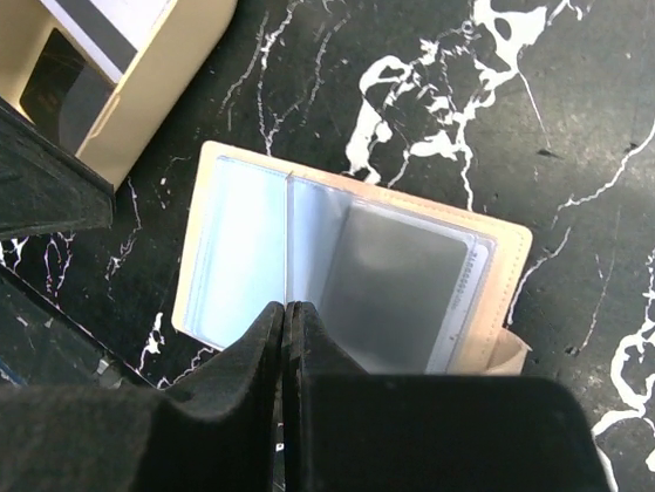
Between point (257, 81) and point (122, 340), which is at greater depth?
Point (122, 340).
please estimate depth for point (393, 238)
[meters] Roughly is fine.
0.19 meters.
What's the depth of point (309, 267) in this frame, in meters? Roughly is fine.
0.21 meters.
I need to know which of point (171, 424) and point (591, 141) is farther from the camera.
Point (591, 141).
Quick check: how far is point (200, 46) from point (257, 81), in meters? Roughly is fine.
0.03 meters.
What's the z-distance of point (200, 46) from the camera, in meters? Roughly is fine.
0.21 meters.
distance point (309, 267) and point (122, 340)
[meters] Roughly is fine.
0.14 meters.
